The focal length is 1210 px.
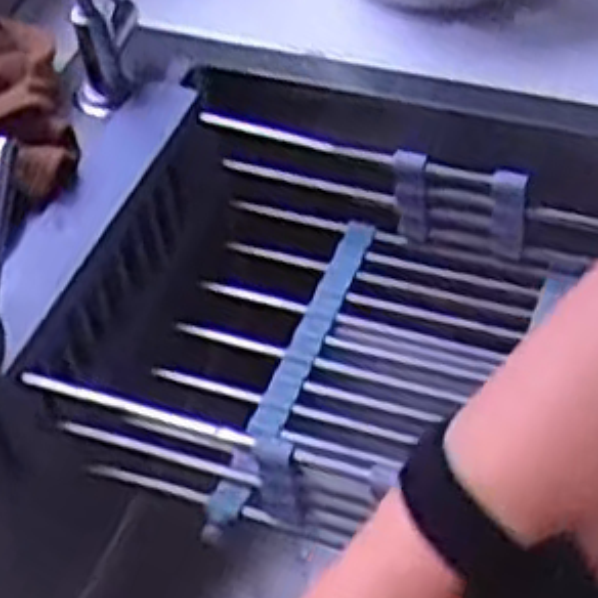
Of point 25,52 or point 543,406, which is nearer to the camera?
point 543,406

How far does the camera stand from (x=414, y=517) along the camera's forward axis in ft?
1.15

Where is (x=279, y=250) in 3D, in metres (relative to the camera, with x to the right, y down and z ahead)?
(-0.011, -0.029, 0.724)

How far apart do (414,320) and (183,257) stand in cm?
14.0

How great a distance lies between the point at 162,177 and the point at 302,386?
0.15 meters

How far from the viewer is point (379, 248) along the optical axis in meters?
0.71

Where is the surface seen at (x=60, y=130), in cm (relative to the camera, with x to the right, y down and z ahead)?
(-12.9, -9.2, 66.5)

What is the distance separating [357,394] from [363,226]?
0.370 ft

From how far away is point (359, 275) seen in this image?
69.9 cm

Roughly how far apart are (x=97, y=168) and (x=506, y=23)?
26.4 cm

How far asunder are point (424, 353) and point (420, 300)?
0.04 metres

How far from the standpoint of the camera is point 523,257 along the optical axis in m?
0.68

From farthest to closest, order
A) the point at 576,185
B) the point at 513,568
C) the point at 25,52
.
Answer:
the point at 25,52
the point at 576,185
the point at 513,568

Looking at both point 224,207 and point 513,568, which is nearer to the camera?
point 513,568

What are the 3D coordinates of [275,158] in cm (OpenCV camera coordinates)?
(-1.3, -8.1, 69.9)

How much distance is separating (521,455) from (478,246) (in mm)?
344

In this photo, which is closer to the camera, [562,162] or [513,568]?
[513,568]

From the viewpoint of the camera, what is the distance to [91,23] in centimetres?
67.4

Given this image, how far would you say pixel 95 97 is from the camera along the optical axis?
702 mm

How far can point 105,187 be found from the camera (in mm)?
654

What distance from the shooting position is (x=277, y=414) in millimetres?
640

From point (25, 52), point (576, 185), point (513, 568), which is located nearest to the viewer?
point (513, 568)

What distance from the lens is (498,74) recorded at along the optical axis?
2.555 ft
